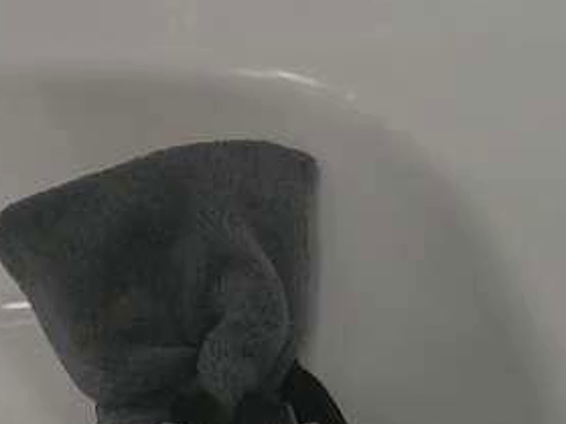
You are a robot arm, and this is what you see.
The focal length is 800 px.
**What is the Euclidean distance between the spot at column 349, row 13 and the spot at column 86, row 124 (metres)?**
0.099

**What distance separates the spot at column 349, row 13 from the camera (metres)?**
0.281

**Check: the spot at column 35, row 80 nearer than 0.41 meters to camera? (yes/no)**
yes

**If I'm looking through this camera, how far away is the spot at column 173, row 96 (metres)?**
0.253

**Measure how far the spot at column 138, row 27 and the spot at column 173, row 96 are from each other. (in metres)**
0.029

